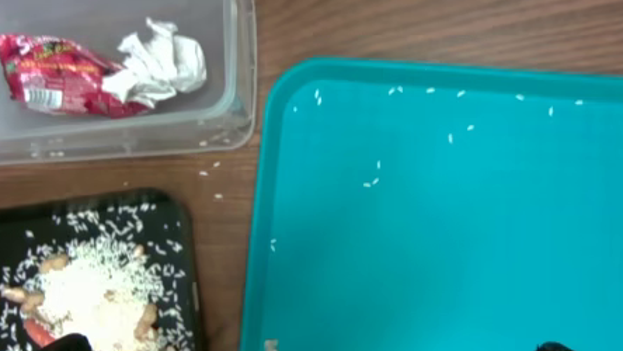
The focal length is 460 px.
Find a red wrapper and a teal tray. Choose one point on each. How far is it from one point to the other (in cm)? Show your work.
Red wrapper: pixel (55, 72), depth ≈ 38.5 cm
Teal tray: pixel (504, 211), depth ≈ 36.5 cm
Gap across the image ≈ 39.1 cm
Depth gap = 38.5 − 36.5 = 2.0 cm
Straight-line distance = √(gap across the image² + depth gap²) = √(39.1² + 2.0²) = 39.2 cm
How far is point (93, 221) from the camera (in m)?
0.402
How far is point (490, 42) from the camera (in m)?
0.373
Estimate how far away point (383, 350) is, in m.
0.373
